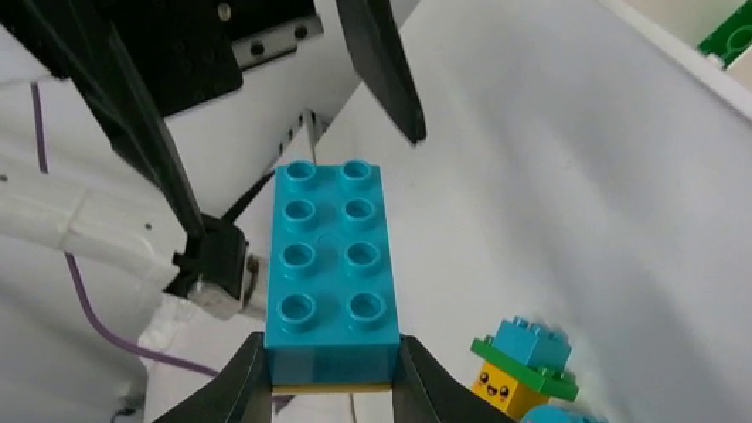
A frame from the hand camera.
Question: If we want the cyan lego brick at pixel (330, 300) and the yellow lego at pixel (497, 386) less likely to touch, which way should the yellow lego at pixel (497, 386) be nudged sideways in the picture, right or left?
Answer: right

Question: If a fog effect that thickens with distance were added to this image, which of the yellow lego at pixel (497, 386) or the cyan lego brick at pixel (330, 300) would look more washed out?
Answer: the yellow lego

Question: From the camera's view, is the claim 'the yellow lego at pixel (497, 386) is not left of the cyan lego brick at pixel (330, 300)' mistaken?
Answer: no

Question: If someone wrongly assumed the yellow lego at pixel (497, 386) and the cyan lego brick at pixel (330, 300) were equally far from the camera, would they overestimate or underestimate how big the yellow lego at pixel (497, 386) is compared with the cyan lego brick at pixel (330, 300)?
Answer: underestimate

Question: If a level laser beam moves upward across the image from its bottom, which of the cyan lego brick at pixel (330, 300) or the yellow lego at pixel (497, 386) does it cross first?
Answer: the yellow lego

